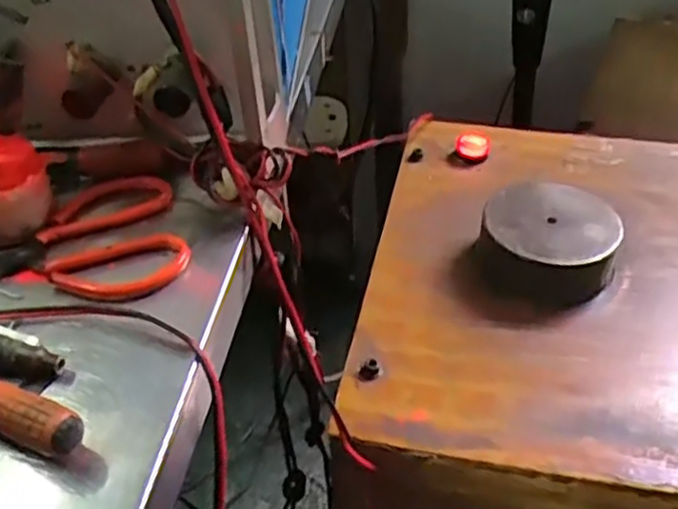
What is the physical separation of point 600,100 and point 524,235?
75.0 centimetres

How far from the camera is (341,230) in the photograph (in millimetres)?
1386

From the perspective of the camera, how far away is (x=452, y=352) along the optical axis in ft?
1.546

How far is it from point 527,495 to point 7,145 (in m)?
0.342

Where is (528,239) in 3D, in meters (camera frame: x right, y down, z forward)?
(0.127, -0.010, 0.495)

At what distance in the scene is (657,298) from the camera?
0.503 metres

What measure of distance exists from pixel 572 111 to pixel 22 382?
106.6cm

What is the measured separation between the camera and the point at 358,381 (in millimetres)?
452

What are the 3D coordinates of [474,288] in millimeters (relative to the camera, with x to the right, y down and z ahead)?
(96, 24, 520)

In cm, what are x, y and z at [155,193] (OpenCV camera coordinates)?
(-10.6, -3.5, 41.7)

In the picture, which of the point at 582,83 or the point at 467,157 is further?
the point at 582,83

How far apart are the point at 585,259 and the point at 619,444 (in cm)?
12.3

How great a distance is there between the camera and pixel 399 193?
0.585 m

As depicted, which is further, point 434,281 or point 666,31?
point 666,31

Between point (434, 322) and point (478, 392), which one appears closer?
point (478, 392)

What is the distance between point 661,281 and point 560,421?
0.152 metres

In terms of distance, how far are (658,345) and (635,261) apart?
0.087 metres

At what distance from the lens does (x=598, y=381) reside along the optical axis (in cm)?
45.1

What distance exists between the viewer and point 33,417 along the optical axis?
274mm

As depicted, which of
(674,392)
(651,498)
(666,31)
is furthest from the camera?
(666,31)

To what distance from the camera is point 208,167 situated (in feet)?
1.280

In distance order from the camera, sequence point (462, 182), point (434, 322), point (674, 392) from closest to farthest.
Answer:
point (674, 392), point (434, 322), point (462, 182)

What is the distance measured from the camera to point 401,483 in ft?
1.436
